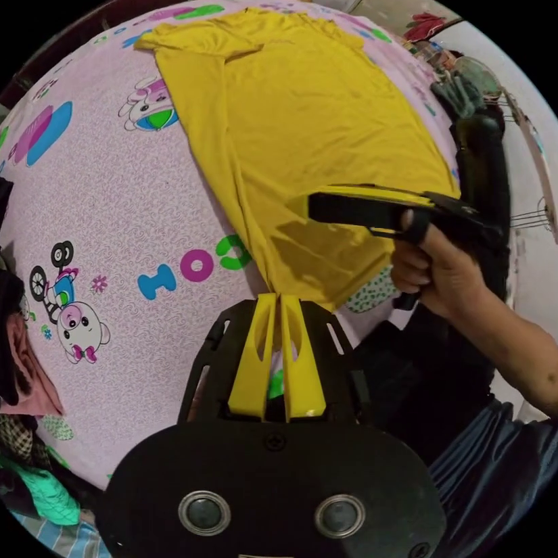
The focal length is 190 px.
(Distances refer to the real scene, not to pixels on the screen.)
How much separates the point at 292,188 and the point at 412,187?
228mm

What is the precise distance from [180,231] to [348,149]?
0.243 metres

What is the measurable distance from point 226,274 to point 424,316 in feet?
1.030

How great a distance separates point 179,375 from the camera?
19.5 centimetres

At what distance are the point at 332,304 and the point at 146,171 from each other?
0.274 meters

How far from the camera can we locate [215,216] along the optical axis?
193mm

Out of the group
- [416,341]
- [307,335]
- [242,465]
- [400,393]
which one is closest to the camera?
[242,465]

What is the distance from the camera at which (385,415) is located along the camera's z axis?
15.1cm

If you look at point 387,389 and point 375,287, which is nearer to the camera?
point 387,389

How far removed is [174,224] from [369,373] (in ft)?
0.927

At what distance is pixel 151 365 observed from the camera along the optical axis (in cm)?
18.4

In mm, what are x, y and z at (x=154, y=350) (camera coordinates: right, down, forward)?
(-147, 82, 184)

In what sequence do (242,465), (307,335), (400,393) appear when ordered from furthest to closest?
1. (400,393)
2. (307,335)
3. (242,465)

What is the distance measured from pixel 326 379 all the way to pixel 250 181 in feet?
0.665

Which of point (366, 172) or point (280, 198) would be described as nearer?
point (280, 198)

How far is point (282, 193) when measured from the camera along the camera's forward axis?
0.678 feet

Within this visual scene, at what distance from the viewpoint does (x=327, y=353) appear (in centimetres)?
8.0

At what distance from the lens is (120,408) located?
171 millimetres

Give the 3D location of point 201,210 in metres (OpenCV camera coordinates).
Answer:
(-0.081, -0.075, 0.189)

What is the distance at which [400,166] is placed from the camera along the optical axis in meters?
0.255

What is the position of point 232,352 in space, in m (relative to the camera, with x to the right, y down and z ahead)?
(-0.021, 0.032, 0.079)

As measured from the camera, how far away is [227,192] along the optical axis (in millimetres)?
184
